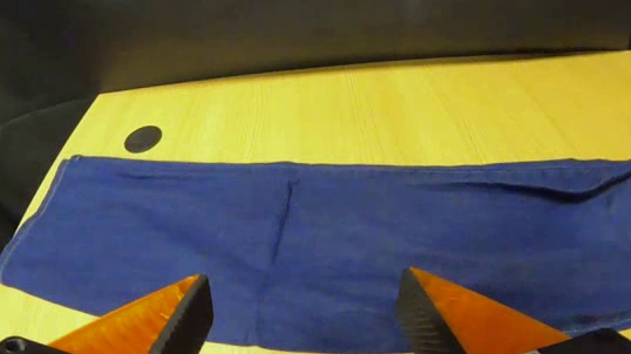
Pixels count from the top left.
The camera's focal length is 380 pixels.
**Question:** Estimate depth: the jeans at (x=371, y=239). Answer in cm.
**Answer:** 31.2 cm

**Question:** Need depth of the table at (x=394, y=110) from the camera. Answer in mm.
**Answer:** 436 mm

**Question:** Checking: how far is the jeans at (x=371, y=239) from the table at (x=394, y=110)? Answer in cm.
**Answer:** 20.0 cm

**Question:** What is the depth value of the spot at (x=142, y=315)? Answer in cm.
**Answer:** 11.0 cm

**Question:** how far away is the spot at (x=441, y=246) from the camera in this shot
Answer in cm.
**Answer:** 29.5 cm

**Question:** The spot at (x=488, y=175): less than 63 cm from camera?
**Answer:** yes

